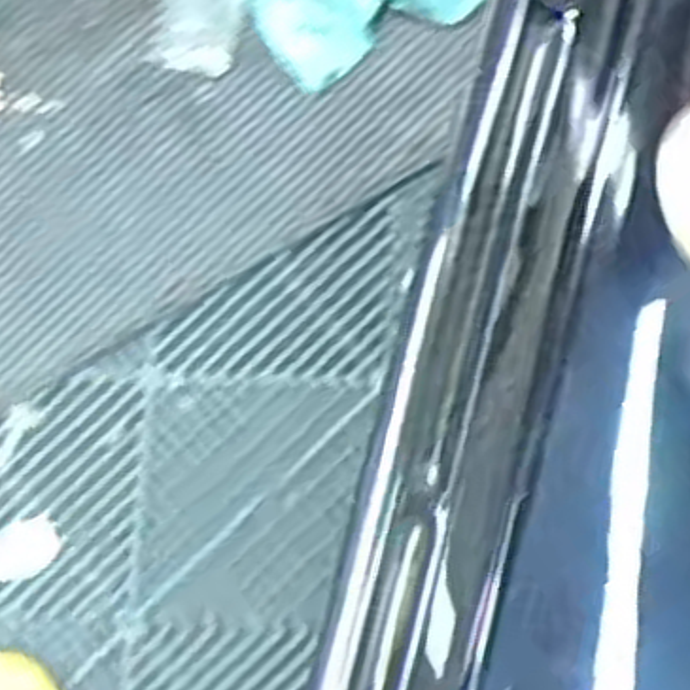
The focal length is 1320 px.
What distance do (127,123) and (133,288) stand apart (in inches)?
5.52

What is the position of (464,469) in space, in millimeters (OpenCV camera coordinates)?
(55, 58, 614)

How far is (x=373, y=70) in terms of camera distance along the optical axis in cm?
110.8

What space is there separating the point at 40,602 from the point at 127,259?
28.2cm

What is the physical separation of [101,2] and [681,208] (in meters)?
0.827

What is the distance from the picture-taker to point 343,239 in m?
1.098

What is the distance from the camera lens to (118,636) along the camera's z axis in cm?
107.7

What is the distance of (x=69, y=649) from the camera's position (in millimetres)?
1078

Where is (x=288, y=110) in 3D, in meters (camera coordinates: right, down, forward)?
(-0.048, -0.198, 1.116)

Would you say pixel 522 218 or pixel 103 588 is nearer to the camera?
pixel 522 218

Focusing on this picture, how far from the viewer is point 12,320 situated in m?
1.113

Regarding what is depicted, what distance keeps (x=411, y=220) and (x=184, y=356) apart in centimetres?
21.8

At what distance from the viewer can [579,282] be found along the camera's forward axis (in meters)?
0.672

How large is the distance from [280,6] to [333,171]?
0.149 m

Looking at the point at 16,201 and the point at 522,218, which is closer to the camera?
the point at 522,218

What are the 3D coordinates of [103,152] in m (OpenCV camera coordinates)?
(-0.202, -0.163, 1.126)

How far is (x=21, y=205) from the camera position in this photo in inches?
44.38

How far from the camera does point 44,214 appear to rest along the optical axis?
1126 mm

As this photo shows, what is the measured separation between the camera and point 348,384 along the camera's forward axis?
3.574 feet

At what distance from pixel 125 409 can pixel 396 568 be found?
533mm
